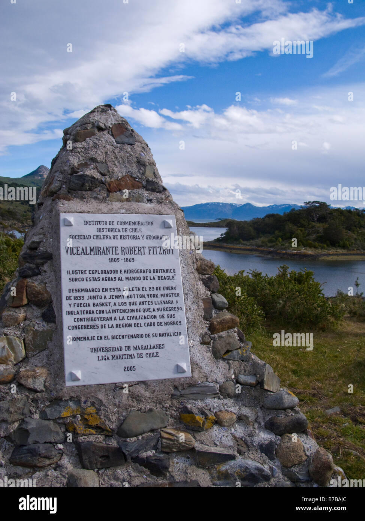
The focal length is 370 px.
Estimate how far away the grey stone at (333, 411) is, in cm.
408.6
